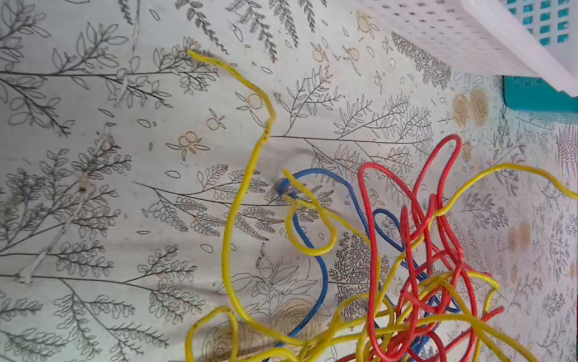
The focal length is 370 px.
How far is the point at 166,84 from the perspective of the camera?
0.621 feet

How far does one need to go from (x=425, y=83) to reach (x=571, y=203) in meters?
0.443

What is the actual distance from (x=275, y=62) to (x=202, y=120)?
55mm

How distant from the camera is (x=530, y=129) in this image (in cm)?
44.4

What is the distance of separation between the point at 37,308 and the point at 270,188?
10.7cm

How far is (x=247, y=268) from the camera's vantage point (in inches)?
8.21

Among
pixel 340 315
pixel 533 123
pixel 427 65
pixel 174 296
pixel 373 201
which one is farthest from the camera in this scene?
pixel 533 123

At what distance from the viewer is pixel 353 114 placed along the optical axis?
256 millimetres

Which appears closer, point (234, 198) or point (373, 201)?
point (234, 198)

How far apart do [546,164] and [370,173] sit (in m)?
0.378

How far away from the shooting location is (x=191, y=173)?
0.637 feet

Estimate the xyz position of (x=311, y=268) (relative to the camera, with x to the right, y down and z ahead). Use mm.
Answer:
(15, 51, 232)

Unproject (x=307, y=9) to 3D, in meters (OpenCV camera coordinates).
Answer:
(0.014, -0.099, 0.237)

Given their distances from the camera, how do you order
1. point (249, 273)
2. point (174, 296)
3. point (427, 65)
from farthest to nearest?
point (427, 65)
point (249, 273)
point (174, 296)

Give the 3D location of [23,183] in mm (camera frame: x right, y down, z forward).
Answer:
(-93, 1, 161)

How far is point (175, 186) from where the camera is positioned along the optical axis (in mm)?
190

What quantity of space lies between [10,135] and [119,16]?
0.199ft

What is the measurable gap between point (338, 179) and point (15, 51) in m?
0.160

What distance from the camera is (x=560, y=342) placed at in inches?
19.45

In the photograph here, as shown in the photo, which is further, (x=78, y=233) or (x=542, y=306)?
(x=542, y=306)

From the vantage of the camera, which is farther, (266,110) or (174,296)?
(266,110)

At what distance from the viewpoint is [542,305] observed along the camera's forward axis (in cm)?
45.1

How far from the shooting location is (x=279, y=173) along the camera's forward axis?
22.1 cm
